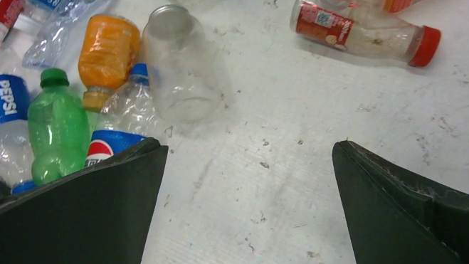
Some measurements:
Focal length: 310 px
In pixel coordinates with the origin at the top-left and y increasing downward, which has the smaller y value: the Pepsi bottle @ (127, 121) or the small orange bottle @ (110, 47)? The small orange bottle.
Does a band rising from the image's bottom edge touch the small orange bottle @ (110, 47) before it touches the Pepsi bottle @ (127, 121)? No.
